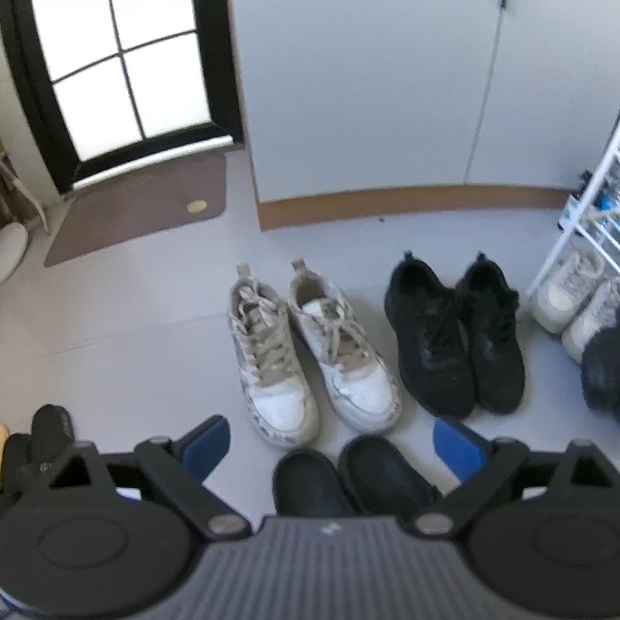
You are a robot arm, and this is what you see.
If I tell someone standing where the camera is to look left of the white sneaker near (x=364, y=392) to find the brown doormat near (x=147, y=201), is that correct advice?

yes

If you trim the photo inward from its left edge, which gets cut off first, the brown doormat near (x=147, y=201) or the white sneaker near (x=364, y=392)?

the brown doormat

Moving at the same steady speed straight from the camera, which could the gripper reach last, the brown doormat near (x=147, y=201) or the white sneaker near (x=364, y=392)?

the brown doormat

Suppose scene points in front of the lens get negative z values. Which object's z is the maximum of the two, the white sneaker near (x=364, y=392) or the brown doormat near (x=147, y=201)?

the white sneaker

